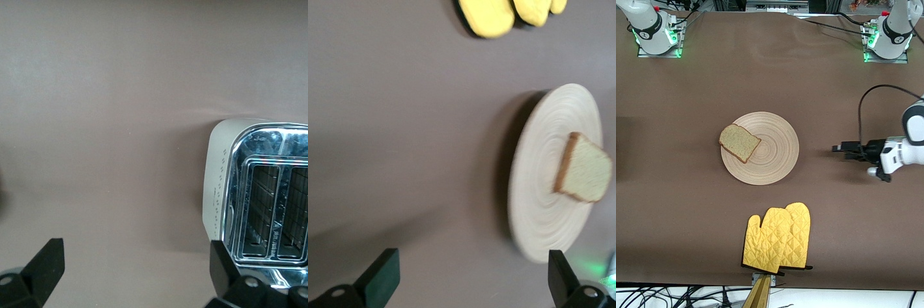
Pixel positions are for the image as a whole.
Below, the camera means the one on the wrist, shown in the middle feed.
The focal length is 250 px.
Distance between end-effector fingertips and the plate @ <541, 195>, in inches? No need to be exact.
10 inches
